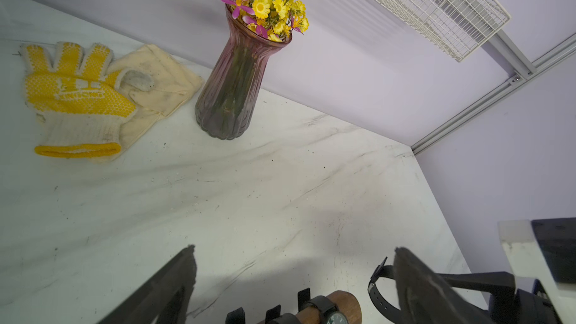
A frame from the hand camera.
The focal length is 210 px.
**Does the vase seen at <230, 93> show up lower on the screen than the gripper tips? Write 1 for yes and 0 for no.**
0.

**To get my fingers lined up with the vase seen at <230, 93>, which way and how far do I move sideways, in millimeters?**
110 millimeters to the left.

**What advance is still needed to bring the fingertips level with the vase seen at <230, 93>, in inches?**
Approximately 11.0 inches.

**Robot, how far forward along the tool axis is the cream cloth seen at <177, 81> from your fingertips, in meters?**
Approximately 0.361 meters.

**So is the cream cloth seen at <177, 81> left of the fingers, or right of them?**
Left.

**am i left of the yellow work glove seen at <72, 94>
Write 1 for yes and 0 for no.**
0

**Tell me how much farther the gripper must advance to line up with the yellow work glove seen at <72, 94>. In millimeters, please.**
Approximately 226 millimeters.

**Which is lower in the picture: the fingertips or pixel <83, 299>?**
Pixel <83, 299>.

